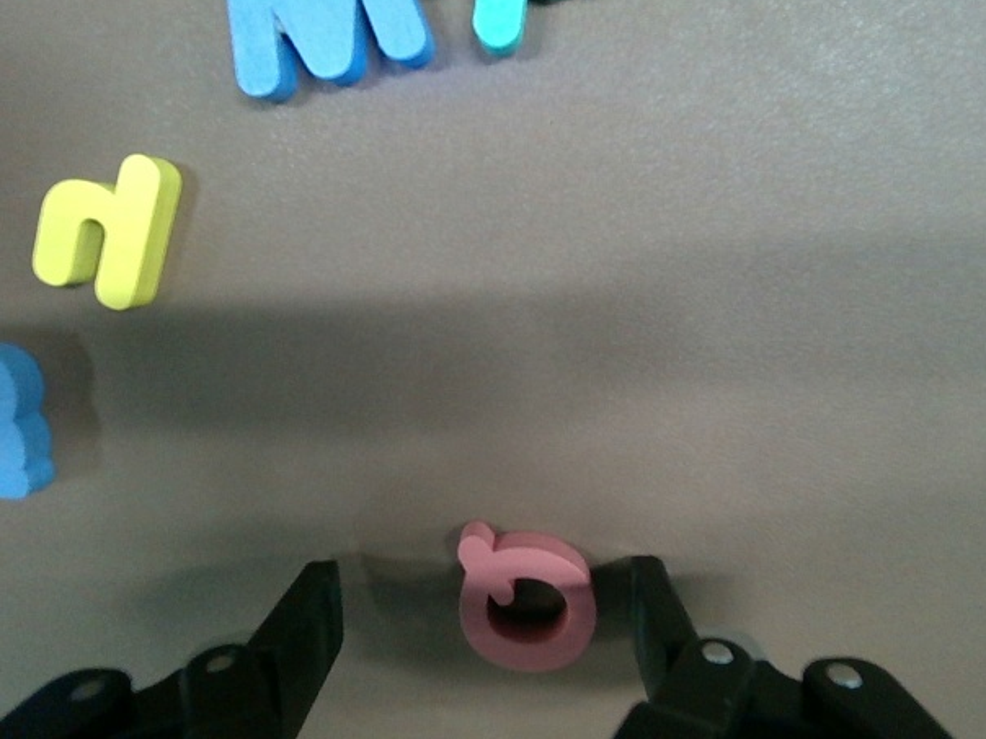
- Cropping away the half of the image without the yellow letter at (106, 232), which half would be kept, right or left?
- Left.
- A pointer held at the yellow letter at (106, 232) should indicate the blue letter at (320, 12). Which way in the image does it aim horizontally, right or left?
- Right.
